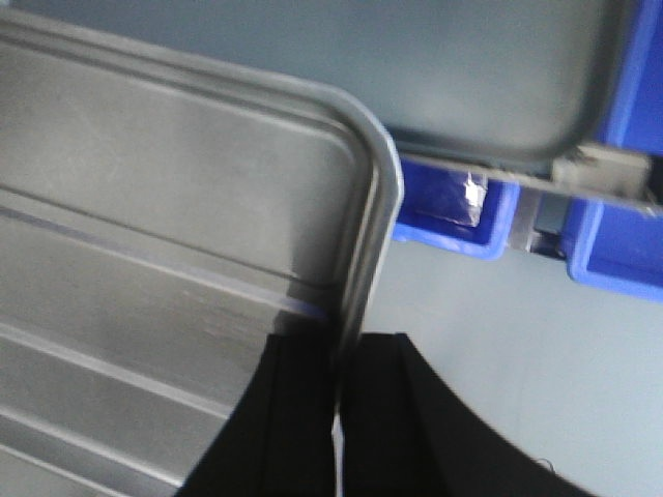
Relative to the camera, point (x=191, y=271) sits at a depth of 0.122 meters.
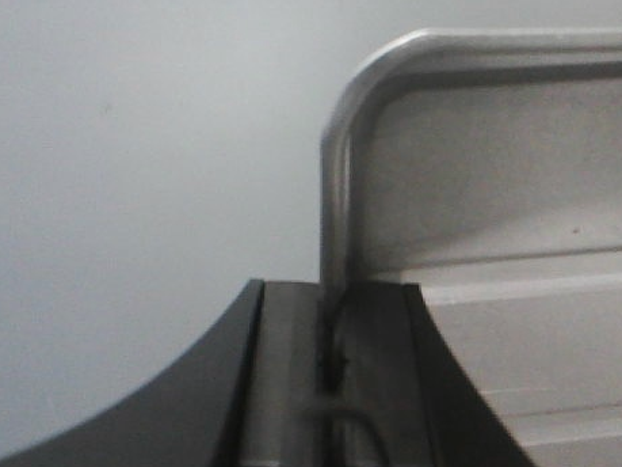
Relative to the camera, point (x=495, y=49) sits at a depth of 0.119 meters.
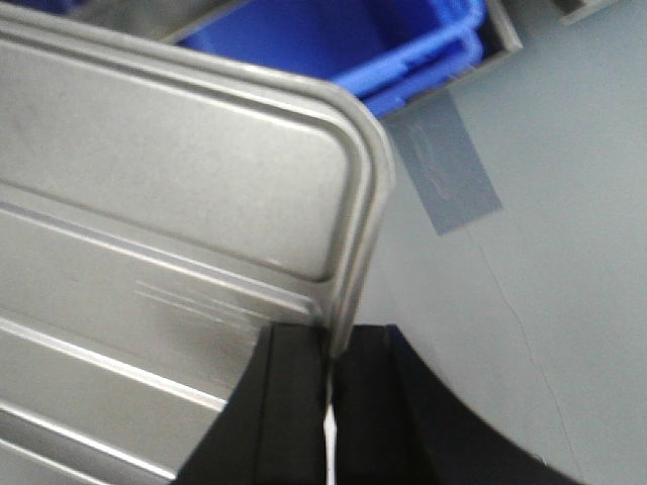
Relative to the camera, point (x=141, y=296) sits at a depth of 0.123 meters.
